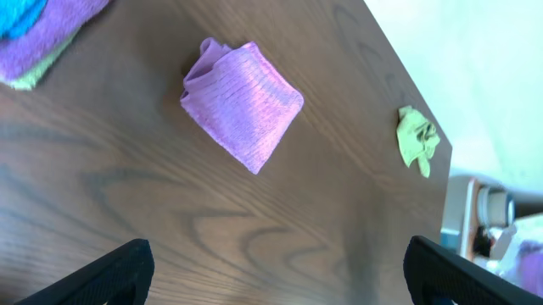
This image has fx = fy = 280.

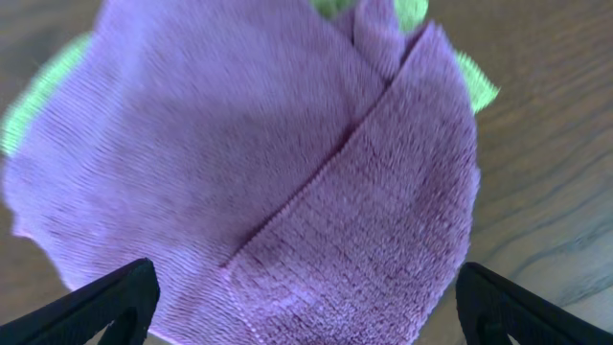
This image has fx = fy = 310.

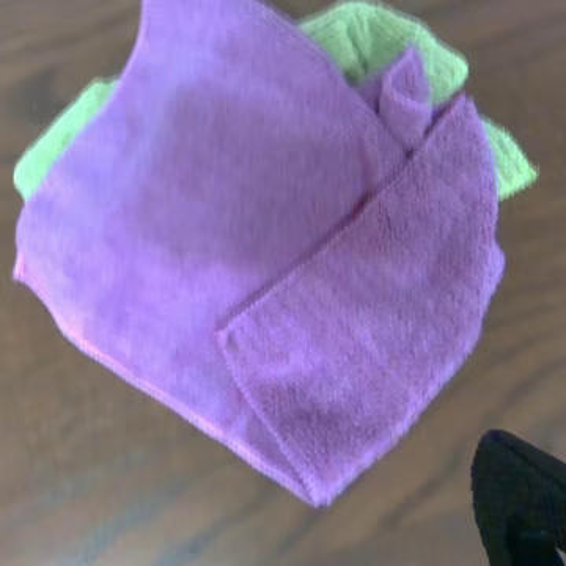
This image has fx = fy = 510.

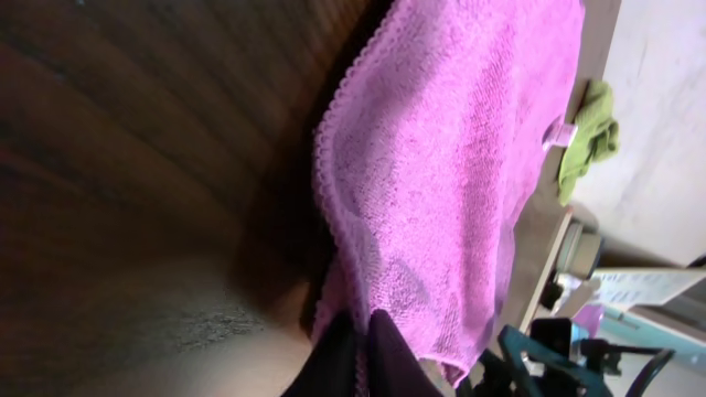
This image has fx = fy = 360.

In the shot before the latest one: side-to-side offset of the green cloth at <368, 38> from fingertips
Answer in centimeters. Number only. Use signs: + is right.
7.0
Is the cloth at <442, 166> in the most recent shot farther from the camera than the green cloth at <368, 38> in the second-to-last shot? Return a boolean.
false
